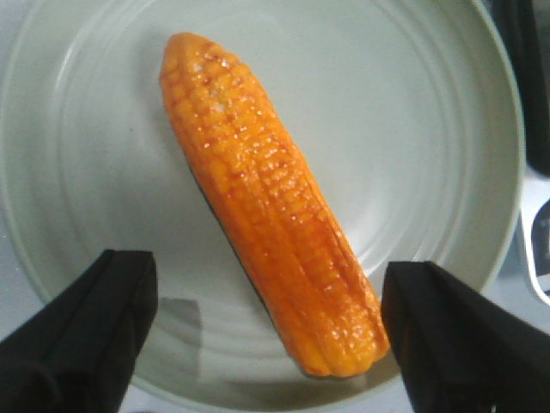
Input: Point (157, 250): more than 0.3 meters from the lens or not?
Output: no
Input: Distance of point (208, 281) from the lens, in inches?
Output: around 6.8 inches
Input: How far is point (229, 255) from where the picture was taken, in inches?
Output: around 6.8 inches
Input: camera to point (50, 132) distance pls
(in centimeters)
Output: around 15.2 centimeters
